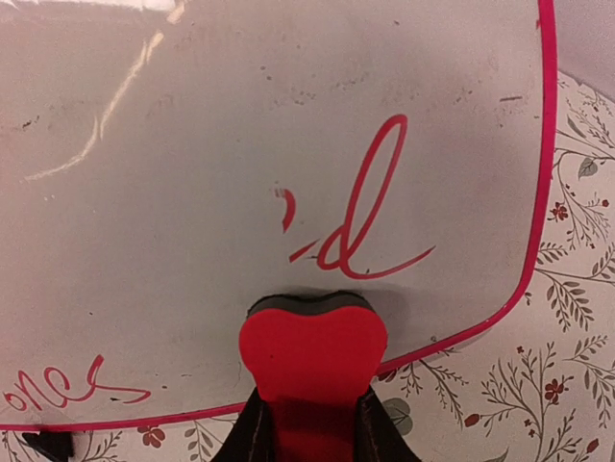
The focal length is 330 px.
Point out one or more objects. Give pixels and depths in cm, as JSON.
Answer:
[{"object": "red eraser", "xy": [312, 356], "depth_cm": 7.9}]

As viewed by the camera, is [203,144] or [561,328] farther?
[561,328]

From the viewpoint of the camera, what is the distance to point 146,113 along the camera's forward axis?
0.210 ft

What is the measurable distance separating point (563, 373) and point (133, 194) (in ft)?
0.688

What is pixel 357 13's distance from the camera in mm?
61

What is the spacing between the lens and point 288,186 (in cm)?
8.0

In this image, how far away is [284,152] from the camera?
76 millimetres

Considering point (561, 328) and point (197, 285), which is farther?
point (561, 328)

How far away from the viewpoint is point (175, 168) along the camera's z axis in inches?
2.85

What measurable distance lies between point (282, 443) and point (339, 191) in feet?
0.211

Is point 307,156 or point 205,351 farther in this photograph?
point 205,351

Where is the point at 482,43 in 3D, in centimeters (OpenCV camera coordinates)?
(4.4, -4.8, 6.7)

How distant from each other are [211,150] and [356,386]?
0.069 metres

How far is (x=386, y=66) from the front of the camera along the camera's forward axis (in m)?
0.068

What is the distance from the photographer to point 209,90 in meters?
0.065

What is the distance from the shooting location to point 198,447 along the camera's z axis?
5.34 inches

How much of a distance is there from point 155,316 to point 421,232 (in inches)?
3.43

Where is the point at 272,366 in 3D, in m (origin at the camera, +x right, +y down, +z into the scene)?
(-0.009, 0.035, 0.079)
